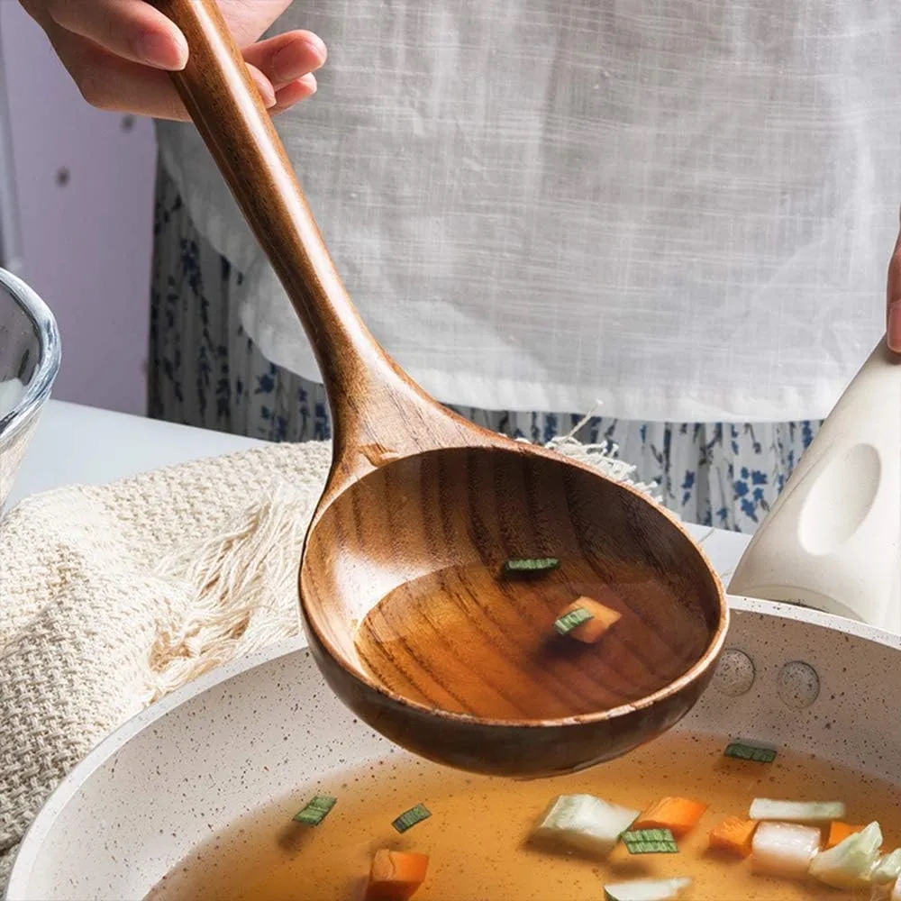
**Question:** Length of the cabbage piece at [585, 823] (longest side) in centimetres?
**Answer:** 2.5

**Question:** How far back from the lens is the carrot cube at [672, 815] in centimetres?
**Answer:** 56.2

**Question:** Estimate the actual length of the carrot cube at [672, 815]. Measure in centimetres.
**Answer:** 2.0

